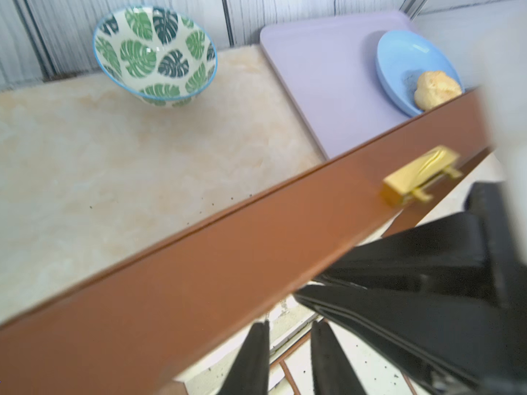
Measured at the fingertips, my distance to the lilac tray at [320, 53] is 41.3 cm.
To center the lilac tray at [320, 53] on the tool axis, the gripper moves 6.2 cm right and 9.4 cm up.
